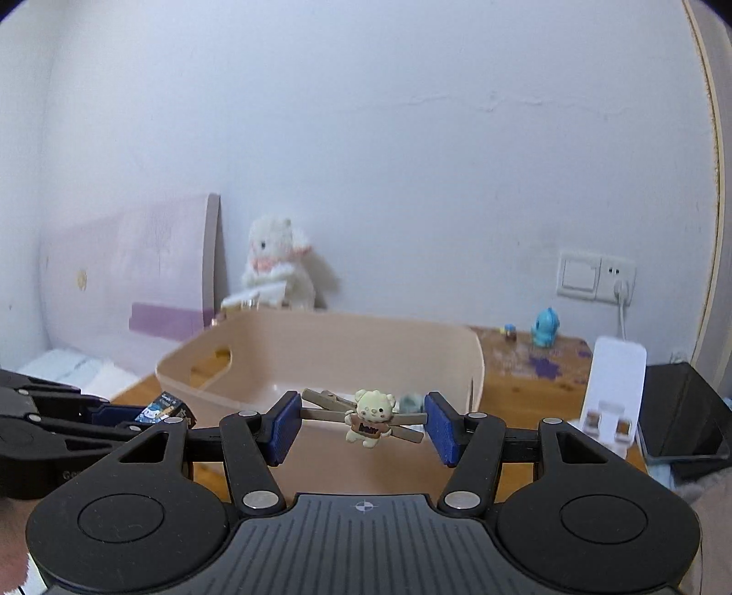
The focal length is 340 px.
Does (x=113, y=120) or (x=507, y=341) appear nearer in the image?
(x=507, y=341)

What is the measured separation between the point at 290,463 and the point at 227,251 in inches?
27.00

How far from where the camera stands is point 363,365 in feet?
1.322

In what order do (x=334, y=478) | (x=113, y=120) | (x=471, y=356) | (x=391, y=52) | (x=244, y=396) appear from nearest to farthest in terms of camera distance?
(x=334, y=478) → (x=471, y=356) → (x=244, y=396) → (x=391, y=52) → (x=113, y=120)

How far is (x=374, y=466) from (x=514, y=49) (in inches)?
27.29

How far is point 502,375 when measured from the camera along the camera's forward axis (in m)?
0.473

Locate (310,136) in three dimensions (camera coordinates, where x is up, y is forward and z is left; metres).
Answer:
(0.383, 0.629, 0.108)

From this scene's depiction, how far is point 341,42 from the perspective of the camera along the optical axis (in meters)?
0.533

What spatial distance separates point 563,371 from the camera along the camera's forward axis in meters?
0.468

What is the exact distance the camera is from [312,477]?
0.231m

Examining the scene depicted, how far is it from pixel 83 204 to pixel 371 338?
137.5 centimetres

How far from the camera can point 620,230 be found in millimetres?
486

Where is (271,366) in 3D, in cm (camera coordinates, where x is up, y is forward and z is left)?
(-5.9, 43.9, 12.1)

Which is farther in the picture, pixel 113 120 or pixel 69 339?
pixel 69 339

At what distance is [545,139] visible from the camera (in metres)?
0.485

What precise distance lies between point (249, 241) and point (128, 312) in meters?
0.558

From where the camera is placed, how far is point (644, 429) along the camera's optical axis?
358 millimetres

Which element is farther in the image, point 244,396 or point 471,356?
point 244,396

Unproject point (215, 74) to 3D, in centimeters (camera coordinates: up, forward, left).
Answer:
(62.3, 63.9, 37.2)

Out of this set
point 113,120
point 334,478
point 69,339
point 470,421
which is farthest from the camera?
point 69,339

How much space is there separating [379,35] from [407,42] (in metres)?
0.062

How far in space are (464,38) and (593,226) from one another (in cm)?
42.8

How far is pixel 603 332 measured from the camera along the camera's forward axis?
0.557 meters
